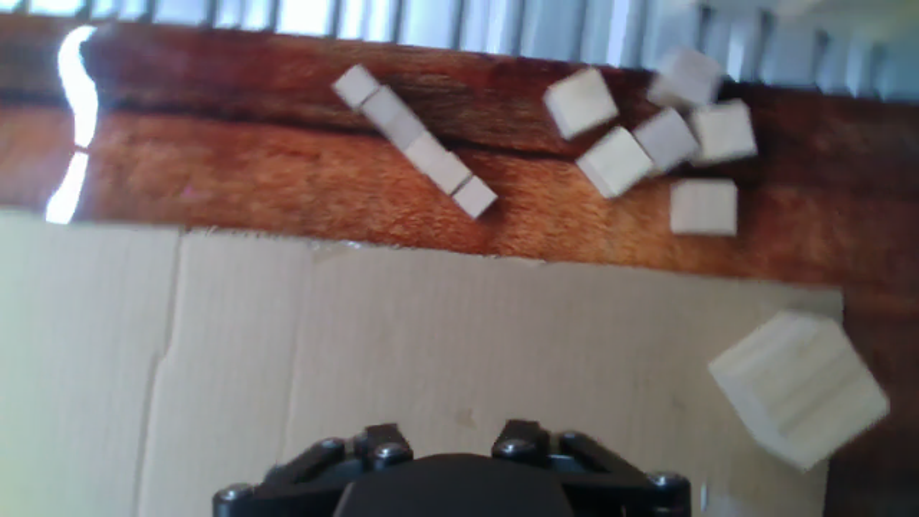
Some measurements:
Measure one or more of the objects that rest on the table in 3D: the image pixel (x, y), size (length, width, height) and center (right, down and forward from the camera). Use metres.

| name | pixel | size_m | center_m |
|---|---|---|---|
| small wooden cube | [797, 384] | [0.069, 0.066, 0.061] | [0.200, 0.076, 0.397] |
| small wooden cube | [685, 78] | [0.036, 0.032, 0.032] | [0.141, -0.110, 0.411] |
| small wooden cube | [580, 102] | [0.035, 0.033, 0.031] | [0.075, -0.096, 0.410] |
| small wooden cube | [618, 161] | [0.034, 0.033, 0.031] | [0.097, -0.059, 0.410] |
| small wooden cube | [702, 207] | [0.034, 0.033, 0.029] | [0.154, -0.031, 0.412] |

